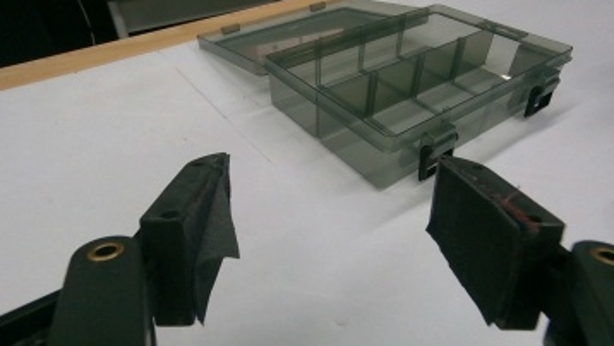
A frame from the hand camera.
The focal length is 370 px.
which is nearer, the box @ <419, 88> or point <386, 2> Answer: The box @ <419, 88>.
